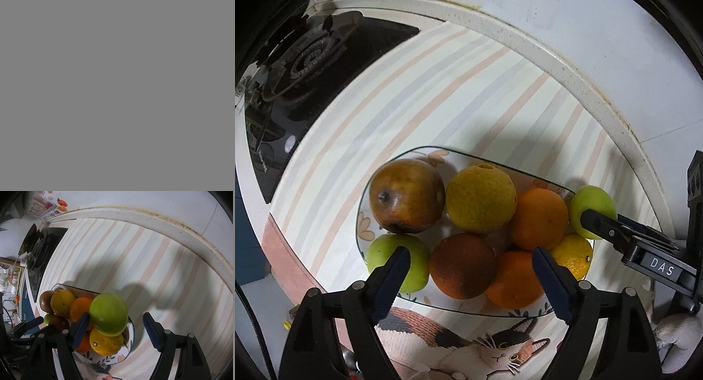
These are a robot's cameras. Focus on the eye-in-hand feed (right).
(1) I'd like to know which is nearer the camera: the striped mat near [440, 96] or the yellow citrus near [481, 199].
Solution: yellow citrus
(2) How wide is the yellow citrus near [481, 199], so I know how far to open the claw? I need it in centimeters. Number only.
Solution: 5.8
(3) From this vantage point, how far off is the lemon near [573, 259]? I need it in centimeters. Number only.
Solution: 14.8
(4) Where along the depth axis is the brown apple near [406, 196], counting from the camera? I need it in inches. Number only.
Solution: 4.6
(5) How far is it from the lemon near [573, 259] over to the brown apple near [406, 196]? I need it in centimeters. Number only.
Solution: 15.9
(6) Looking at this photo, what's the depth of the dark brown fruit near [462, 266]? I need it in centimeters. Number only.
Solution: 12.8
